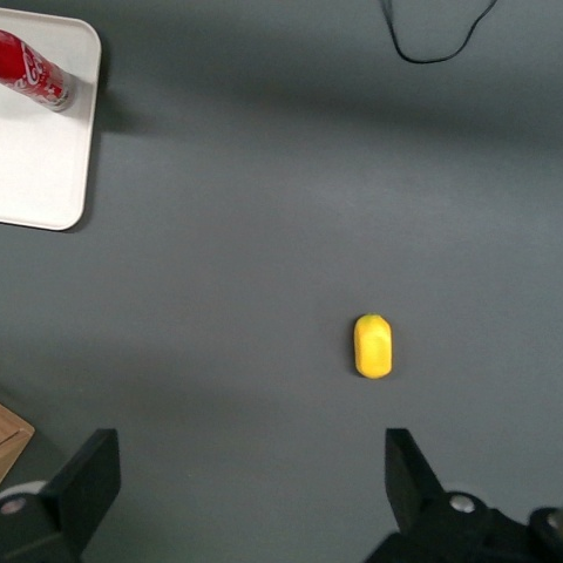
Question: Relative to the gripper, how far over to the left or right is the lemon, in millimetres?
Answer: 127 millimetres right

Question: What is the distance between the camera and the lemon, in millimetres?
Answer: 551 millimetres

